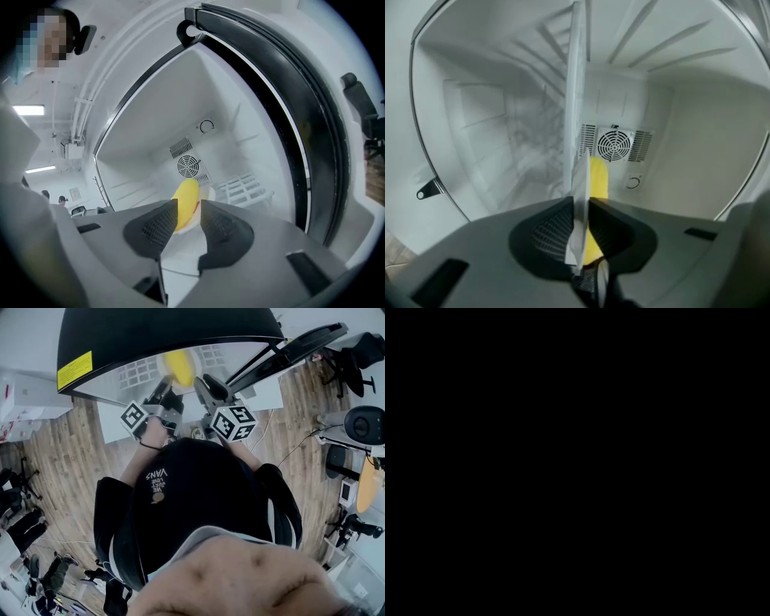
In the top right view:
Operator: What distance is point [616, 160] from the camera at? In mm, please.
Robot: Around 283 millimetres
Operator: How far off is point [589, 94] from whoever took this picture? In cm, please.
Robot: Around 21.2 centimetres
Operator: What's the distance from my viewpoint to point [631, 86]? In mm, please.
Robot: Around 191 millimetres
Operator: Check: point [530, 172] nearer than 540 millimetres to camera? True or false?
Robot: True
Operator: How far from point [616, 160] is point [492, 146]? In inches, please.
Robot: Around 11.3 inches
